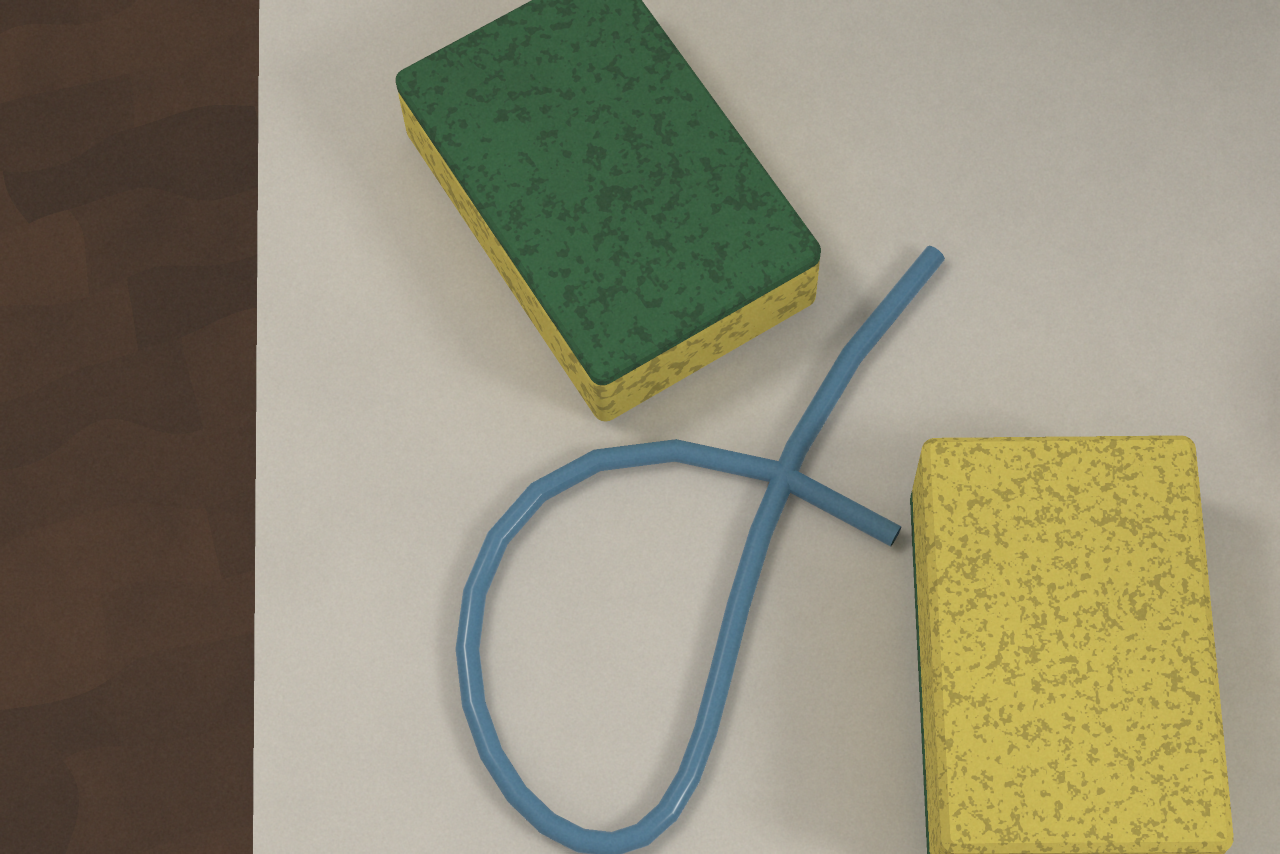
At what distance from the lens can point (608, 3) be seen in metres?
0.681

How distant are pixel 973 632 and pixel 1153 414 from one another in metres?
0.101

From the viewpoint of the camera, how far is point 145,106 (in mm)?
1582

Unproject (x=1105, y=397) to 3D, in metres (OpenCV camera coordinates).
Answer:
(0.127, -0.008, 0.667)

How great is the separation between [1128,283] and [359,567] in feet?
0.744

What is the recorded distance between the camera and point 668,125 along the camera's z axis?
666 mm

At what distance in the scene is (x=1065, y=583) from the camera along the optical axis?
60.6 centimetres

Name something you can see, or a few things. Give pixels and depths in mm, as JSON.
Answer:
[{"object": "sponge", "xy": [609, 194], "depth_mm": 658}]

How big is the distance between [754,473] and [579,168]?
3.75 inches

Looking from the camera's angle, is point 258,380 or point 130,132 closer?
point 258,380

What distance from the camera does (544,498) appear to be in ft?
2.145

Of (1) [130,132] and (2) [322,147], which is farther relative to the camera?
(1) [130,132]

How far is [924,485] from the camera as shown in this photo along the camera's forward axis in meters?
0.618

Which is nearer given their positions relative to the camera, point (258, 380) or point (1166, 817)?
point (1166, 817)

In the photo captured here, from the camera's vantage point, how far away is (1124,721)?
1.943ft

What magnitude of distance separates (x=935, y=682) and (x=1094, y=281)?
0.143 metres

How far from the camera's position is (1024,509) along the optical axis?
0.614 metres

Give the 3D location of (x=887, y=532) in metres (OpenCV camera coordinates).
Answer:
(0.066, 0.028, 0.647)
